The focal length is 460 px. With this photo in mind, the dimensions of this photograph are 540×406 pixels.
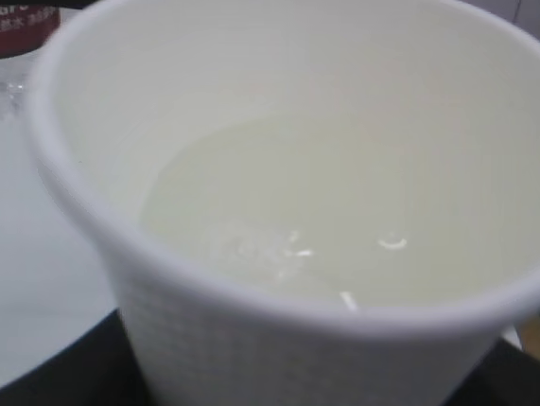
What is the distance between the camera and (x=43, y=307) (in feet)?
1.152

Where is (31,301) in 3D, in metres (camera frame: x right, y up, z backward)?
(-0.176, -0.073, -0.354)

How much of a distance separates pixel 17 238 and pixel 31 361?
4.92 inches

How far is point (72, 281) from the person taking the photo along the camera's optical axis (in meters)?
0.368

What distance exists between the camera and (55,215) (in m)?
0.423

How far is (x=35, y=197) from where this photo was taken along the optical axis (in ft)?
1.447

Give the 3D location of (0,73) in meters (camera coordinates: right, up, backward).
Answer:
(-0.306, 0.148, -0.534)

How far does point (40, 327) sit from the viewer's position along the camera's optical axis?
33.7 centimetres

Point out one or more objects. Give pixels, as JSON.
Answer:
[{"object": "cup", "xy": [288, 353]}]

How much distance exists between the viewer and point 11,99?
548mm

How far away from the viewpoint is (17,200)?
0.439 metres

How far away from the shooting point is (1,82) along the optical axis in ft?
1.770
